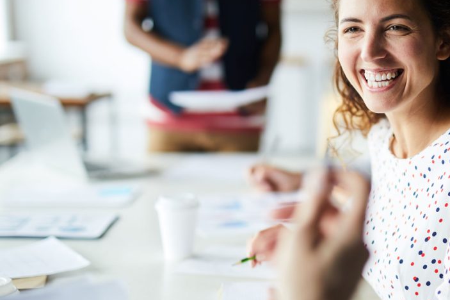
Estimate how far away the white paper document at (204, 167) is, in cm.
206.2
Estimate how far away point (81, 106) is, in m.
1.94
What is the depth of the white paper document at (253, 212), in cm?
164.5
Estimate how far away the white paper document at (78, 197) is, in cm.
173.5
